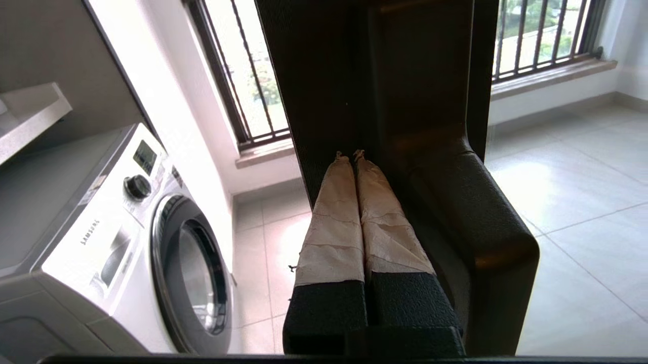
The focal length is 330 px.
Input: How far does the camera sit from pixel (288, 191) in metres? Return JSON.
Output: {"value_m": 1.9}
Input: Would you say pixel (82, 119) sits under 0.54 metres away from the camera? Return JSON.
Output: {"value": false}
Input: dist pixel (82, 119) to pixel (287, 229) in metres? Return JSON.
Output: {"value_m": 1.0}
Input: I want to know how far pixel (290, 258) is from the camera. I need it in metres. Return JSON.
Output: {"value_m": 1.5}
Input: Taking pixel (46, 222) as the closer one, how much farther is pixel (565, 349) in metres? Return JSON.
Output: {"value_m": 0.4}
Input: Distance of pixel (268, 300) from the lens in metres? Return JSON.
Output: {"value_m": 1.4}
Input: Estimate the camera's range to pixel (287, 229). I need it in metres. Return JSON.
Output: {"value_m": 1.7}
